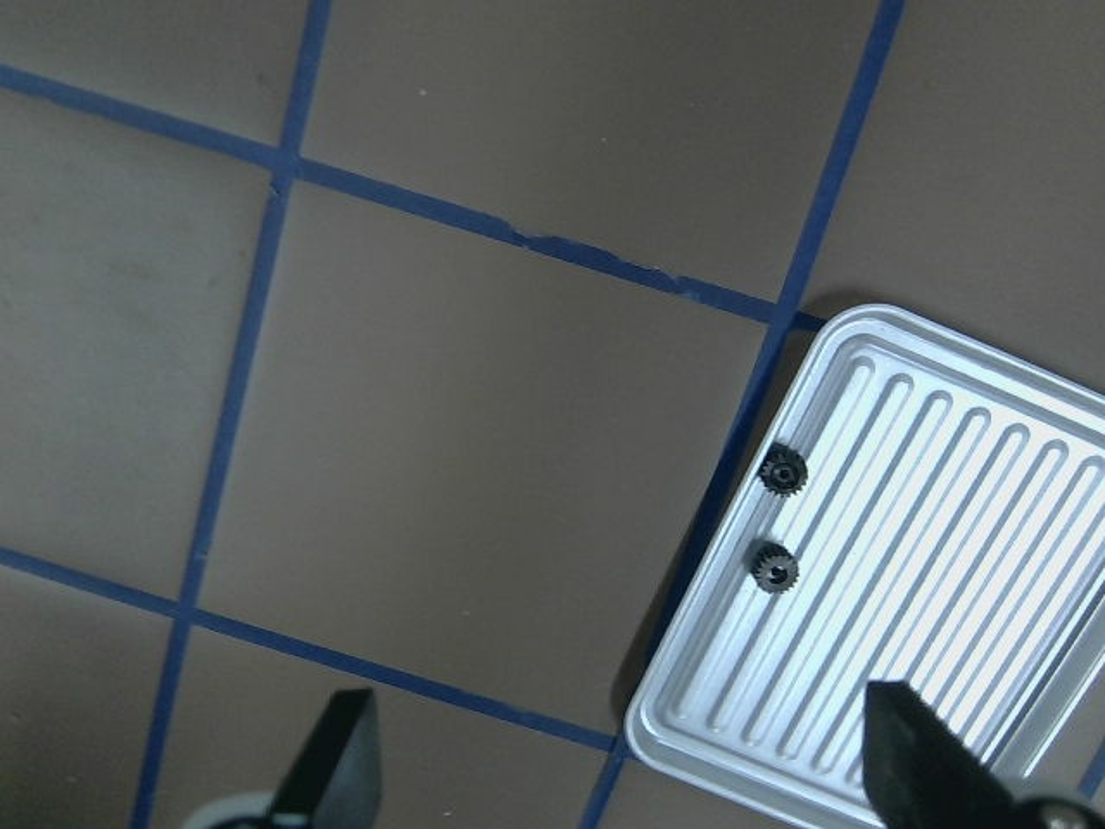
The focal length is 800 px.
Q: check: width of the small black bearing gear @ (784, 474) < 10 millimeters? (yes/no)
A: No.
